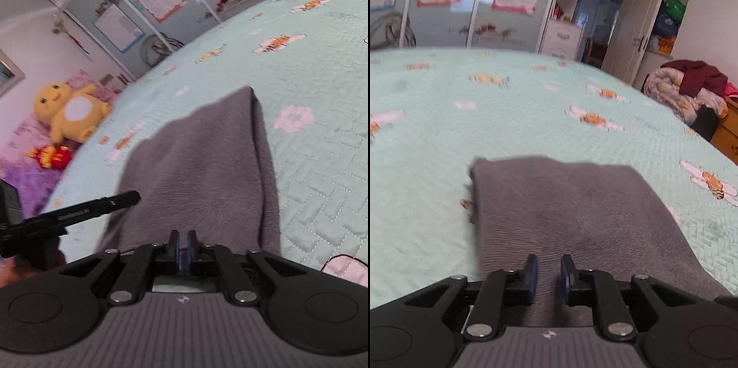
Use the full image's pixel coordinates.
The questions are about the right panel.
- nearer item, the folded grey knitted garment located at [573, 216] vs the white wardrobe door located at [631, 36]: The folded grey knitted garment
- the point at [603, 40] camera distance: 167.5 inches
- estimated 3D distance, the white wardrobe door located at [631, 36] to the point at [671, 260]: 117.9 inches
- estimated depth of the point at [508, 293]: 3.3 inches
